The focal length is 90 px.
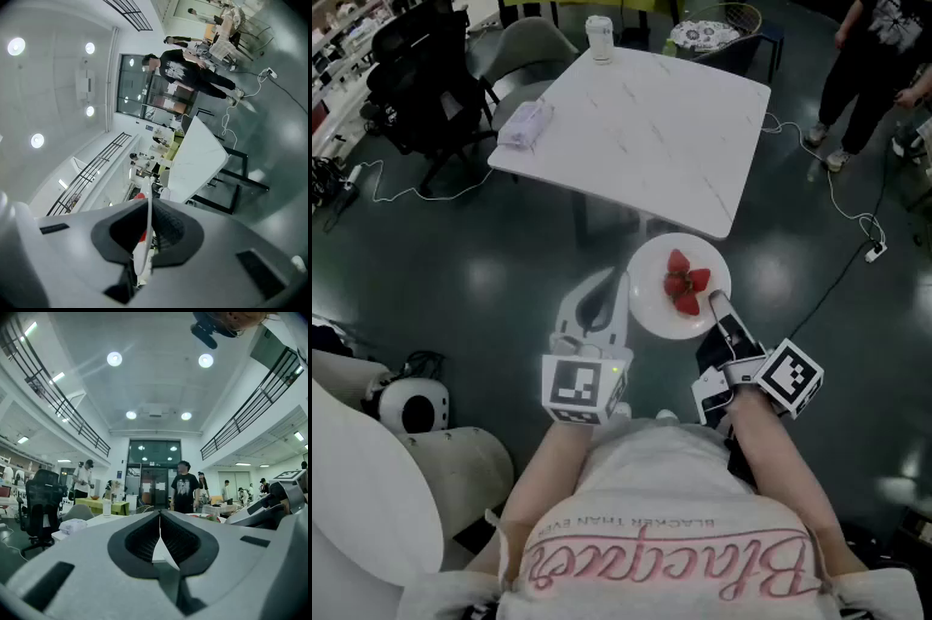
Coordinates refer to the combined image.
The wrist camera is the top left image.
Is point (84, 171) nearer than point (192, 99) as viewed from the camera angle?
Yes

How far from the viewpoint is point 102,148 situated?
15.458ft

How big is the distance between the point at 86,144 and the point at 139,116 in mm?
3648

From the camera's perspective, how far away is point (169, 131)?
505.8 cm

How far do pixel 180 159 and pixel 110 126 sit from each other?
255.76 inches

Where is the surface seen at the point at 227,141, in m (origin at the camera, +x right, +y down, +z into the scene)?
(1.204, -0.210, 1.258)

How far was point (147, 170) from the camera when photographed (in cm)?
302.2

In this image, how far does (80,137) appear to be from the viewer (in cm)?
434.0

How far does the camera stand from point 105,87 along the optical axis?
411.9cm

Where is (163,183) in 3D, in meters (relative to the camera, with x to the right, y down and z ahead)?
(0.179, 0.552, 1.672)

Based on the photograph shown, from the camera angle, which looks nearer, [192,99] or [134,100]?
[192,99]

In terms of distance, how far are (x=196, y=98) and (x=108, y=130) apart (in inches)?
234.47

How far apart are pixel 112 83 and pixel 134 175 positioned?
6751 mm

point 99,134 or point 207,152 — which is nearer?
point 207,152

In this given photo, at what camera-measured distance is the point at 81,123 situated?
403.4 centimetres

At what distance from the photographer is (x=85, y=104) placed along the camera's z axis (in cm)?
374.4

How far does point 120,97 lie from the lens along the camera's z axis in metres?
5.062
